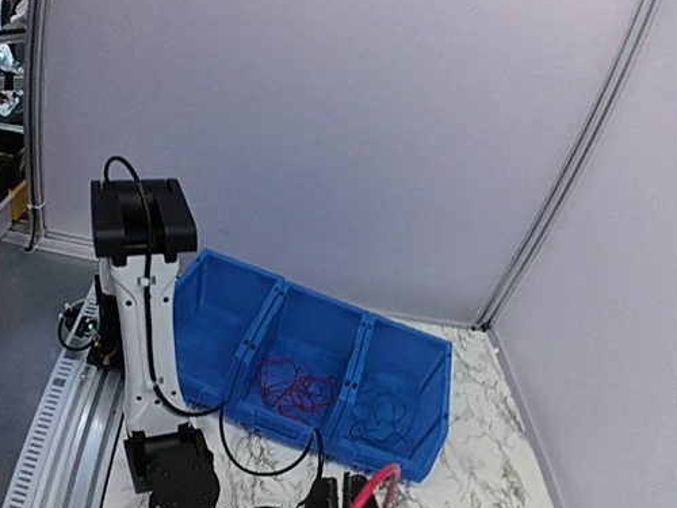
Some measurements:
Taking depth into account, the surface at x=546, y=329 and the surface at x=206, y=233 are 70.4 cm apart.
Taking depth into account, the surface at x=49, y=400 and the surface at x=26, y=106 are 51.2 cm apart.
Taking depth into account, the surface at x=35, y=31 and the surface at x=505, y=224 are 97.9 cm apart.
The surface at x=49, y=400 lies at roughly 56.9 cm from the camera.
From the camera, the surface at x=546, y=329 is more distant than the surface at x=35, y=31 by 24.4 cm.
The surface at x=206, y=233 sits 90.3 cm from the camera.
